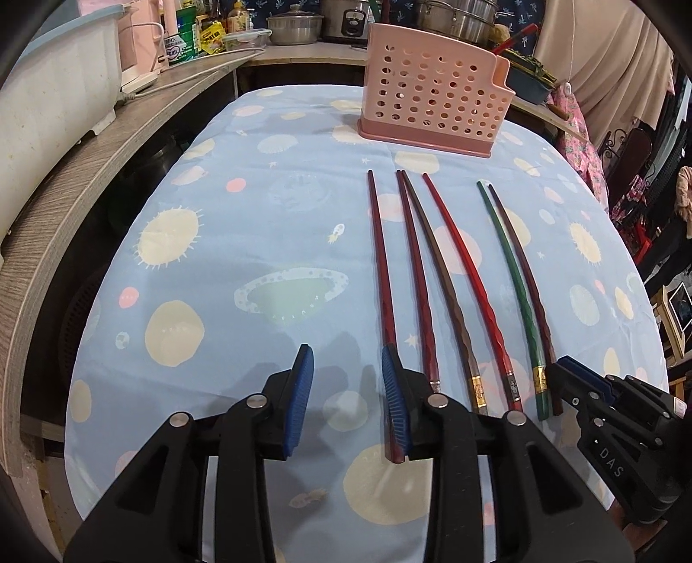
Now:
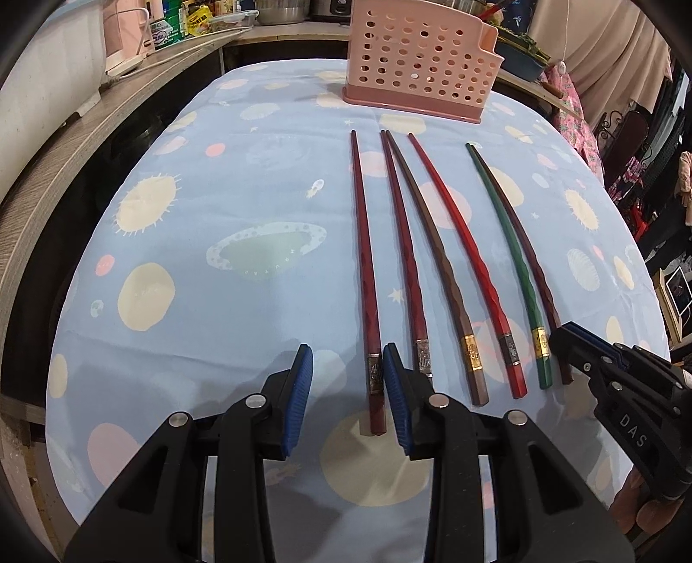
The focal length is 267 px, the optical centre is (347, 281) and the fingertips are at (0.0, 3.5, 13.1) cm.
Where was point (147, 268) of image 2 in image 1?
[174, 306]
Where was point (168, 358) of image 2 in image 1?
[200, 394]
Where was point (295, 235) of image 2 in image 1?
[319, 281]
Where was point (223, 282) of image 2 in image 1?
[252, 325]
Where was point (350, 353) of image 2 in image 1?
[370, 394]
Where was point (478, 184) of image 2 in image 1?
[488, 226]
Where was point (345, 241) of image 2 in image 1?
[366, 288]
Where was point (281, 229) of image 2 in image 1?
[306, 274]
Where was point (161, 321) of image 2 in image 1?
[190, 359]
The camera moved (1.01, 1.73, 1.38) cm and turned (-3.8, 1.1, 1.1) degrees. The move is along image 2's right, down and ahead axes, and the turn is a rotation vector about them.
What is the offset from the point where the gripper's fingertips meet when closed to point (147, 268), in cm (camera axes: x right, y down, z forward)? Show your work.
Match in image 1: (174, 306)
Lens distortion: too large to triangulate
Depth ≈ 14.0 cm
Right of the camera ≈ -13.2 cm
Down from the camera ≈ -0.8 cm
Offset = (right, down, depth) − fingertips = (-13.2, -0.8, 14.0) − (0.0, 3.5, 13.1) = (-13.2, -4.3, 0.9) cm
Would closing now pinch that exact spot? no
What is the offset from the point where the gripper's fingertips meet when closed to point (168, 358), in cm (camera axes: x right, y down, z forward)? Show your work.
Match in image 1: (200, 394)
Lens distortion: too large to triangulate
Depth ≈ 11.7 cm
Right of the camera ≈ -9.7 cm
Down from the camera ≈ 4.2 cm
Offset = (right, down, depth) − fingertips = (-9.7, 4.2, 11.7) − (0.0, 3.5, 13.1) = (-9.7, 0.7, -1.4) cm
Would closing now pinch that exact spot? no
